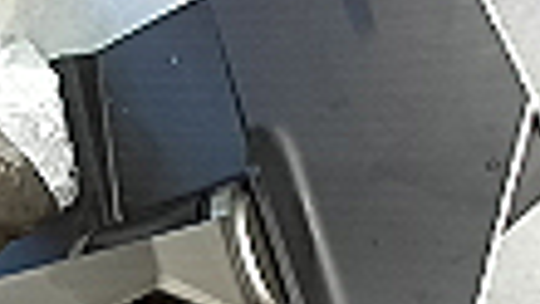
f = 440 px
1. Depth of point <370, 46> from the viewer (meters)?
~0.416 m
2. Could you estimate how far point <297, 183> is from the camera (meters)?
~0.408 m
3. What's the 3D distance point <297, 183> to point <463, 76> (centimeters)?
~16.4 cm
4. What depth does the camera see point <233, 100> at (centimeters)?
~47.6 cm
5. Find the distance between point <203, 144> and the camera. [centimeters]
~48.2 cm
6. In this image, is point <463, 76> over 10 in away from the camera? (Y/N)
Y
